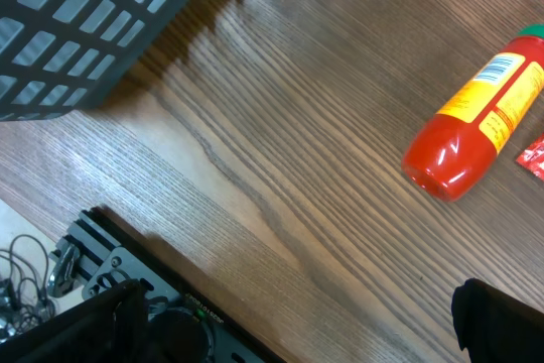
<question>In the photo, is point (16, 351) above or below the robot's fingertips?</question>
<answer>below</answer>
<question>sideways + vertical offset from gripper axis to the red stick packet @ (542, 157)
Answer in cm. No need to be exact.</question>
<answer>right by 21, down by 4</answer>
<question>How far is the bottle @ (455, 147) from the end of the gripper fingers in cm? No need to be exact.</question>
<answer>20</answer>
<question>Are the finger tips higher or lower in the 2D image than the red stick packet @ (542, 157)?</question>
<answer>lower</answer>
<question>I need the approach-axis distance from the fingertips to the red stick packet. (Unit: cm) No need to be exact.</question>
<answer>20</answer>
